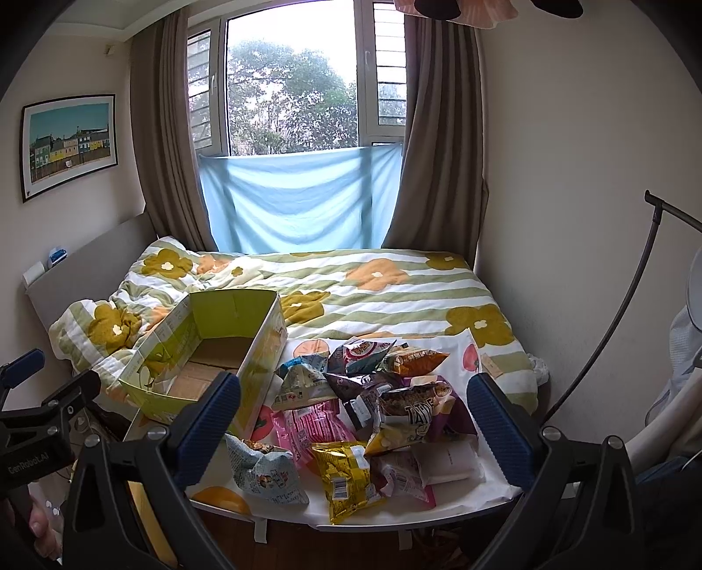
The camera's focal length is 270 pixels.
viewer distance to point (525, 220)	997 millimetres.
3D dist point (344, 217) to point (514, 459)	1706 millimetres.
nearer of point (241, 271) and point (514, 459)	Point (514, 459).
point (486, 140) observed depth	1260 millimetres.
